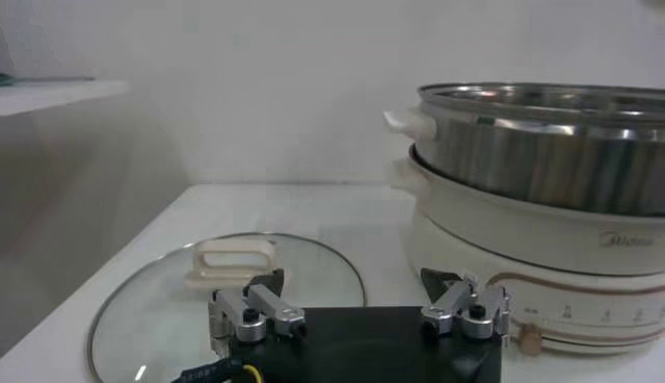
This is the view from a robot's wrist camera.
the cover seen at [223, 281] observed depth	36.8cm.
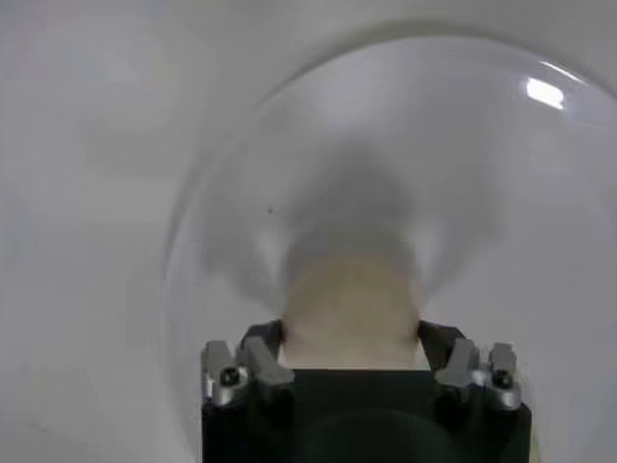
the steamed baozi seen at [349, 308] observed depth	23.4cm.
